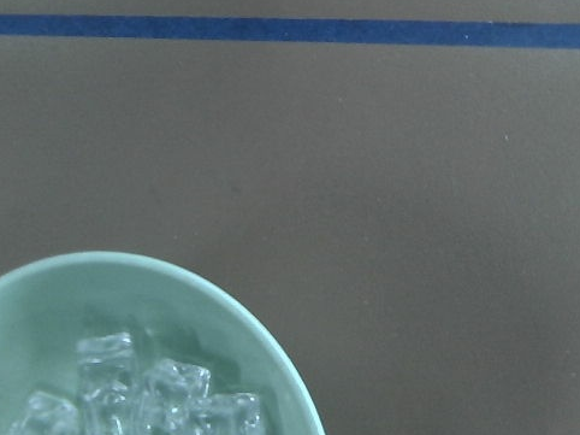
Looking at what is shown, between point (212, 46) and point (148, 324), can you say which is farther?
point (212, 46)

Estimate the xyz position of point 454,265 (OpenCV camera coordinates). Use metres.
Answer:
(0.060, 0.018, 0.206)

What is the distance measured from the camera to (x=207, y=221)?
0.223m

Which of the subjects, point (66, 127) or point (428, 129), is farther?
point (66, 127)

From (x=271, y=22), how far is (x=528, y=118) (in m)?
0.108

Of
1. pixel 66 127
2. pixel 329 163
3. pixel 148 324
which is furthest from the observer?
pixel 66 127

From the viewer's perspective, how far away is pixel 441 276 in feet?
0.678

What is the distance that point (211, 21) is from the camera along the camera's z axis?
0.233m

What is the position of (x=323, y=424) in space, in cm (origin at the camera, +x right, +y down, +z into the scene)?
(1.2, 7.6, 20.8)

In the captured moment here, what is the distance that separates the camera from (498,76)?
0.691 ft

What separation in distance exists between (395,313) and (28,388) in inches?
5.24

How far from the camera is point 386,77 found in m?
0.218

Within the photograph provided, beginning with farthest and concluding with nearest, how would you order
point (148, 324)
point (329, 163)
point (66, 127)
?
point (66, 127) > point (329, 163) > point (148, 324)

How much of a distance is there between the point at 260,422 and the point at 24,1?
0.210 metres

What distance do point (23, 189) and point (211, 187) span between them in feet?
0.277

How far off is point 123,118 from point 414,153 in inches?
4.79

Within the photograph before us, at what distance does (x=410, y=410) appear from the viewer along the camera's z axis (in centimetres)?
20.3

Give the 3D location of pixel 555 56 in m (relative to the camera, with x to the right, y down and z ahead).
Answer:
(0.100, -0.061, 0.208)

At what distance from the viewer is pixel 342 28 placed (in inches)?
8.77

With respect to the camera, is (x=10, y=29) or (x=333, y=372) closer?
(x=333, y=372)

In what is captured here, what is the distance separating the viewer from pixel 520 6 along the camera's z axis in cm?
21.2

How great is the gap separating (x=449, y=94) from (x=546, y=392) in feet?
0.369

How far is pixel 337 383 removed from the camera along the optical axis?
20.8 cm
